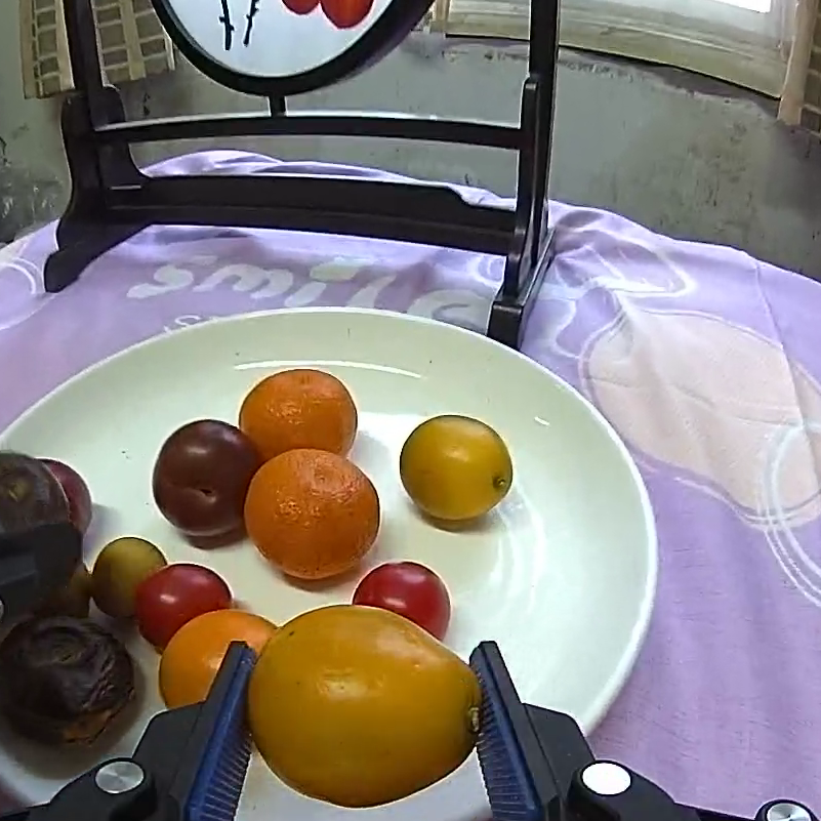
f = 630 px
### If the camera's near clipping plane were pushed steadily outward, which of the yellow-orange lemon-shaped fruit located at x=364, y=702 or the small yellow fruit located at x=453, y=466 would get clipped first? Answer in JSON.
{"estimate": "the yellow-orange lemon-shaped fruit"}

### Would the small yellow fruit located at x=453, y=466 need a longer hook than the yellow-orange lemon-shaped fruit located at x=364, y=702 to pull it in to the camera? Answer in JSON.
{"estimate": "yes"}

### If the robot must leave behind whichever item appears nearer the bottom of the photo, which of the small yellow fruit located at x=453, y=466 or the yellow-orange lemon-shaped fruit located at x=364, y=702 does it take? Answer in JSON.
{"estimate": "the small yellow fruit"}

